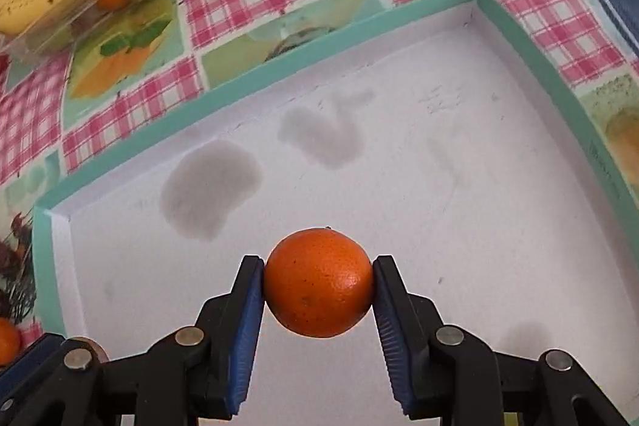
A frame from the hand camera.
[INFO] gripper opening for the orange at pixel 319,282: 3 cm
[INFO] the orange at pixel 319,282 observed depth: 10 cm
